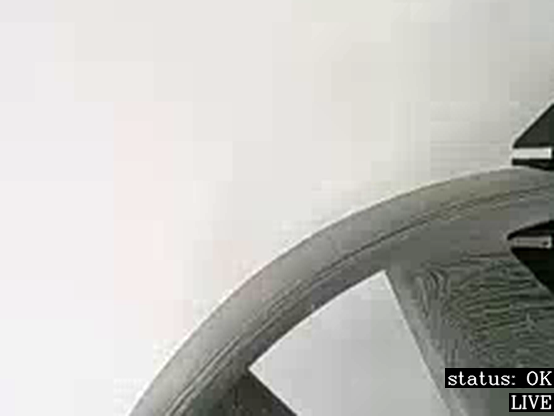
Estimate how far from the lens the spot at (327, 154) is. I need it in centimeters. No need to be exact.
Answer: 23 cm
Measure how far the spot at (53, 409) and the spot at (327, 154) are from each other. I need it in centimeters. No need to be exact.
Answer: 16 cm
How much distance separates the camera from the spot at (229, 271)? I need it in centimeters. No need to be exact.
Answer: 23 cm
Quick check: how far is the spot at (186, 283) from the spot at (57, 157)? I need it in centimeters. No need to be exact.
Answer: 8 cm
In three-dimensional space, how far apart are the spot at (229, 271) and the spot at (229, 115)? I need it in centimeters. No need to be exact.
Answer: 7 cm
